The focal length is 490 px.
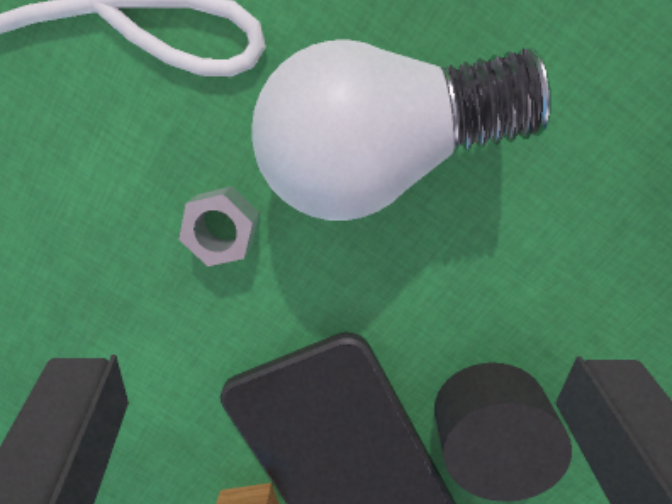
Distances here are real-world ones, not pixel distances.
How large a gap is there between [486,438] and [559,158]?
0.106 meters

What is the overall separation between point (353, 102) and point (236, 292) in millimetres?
106

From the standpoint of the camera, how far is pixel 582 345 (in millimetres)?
204

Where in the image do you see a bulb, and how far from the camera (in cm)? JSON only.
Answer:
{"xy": [384, 121], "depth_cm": 12.7}

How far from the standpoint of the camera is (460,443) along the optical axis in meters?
0.191

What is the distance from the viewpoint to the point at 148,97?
17.6 cm

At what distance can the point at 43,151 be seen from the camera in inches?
7.27

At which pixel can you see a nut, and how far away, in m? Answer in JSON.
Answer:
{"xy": [206, 240], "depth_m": 0.187}

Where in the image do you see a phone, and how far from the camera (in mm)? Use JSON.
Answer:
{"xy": [343, 448], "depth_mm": 218}

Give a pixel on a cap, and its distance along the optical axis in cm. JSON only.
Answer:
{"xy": [501, 433], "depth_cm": 18.9}

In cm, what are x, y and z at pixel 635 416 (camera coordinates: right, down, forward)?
(4.4, 2.4, 7.6)

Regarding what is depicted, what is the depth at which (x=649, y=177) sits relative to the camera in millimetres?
179

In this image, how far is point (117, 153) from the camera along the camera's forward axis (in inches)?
7.23

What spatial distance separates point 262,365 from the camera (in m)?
0.212

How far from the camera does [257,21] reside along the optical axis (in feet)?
0.530

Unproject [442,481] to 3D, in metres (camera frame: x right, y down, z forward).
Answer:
(0.047, 0.103, 0.226)
